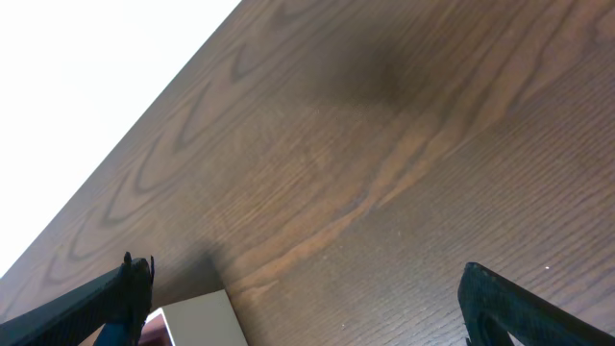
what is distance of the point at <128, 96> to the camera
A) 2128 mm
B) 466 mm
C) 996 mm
B) 466 mm

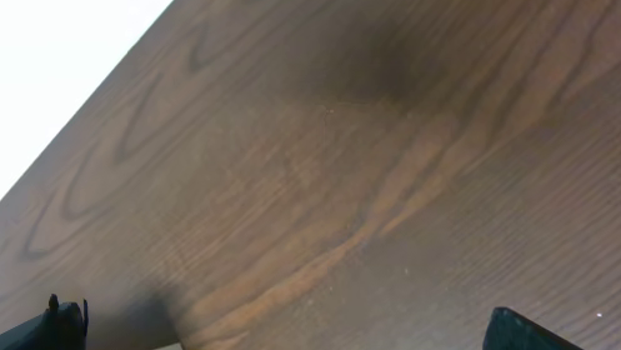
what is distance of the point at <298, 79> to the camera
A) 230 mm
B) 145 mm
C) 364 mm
C) 364 mm

